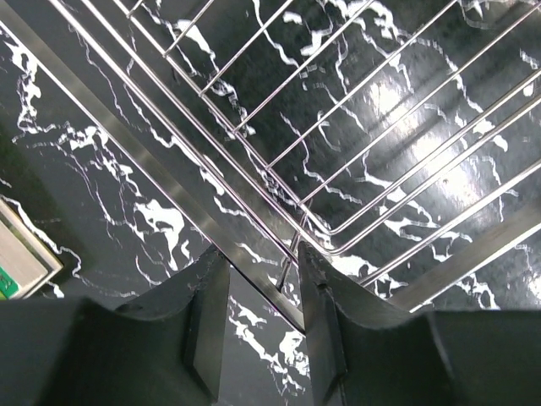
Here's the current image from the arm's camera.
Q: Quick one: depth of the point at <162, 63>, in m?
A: 0.219 m
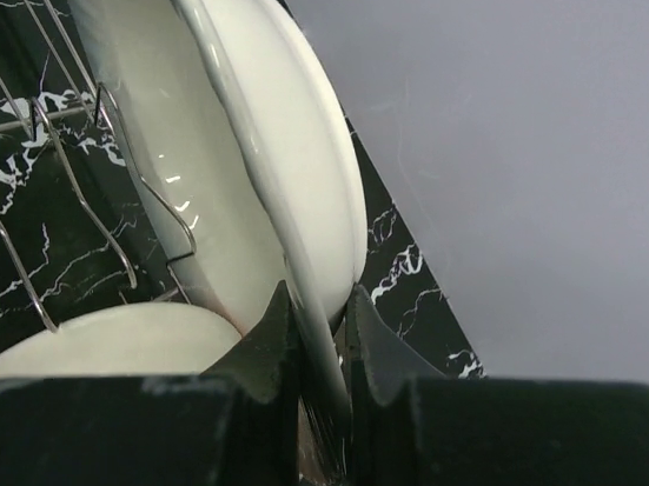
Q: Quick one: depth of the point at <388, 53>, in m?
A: 0.372 m
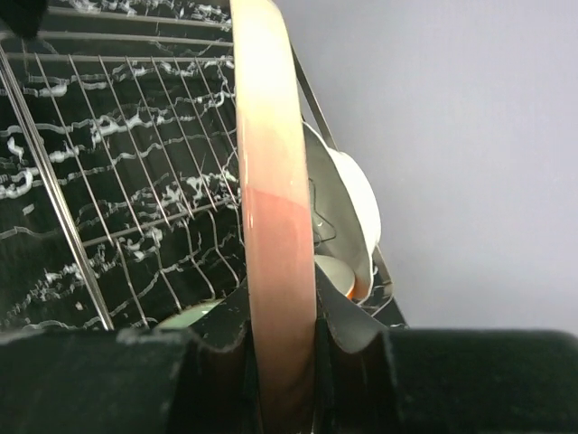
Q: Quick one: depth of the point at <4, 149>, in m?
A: 0.330 m
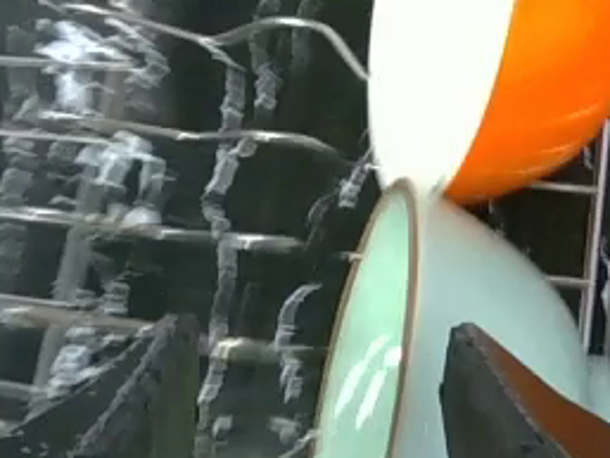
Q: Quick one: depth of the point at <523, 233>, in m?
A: 0.315 m
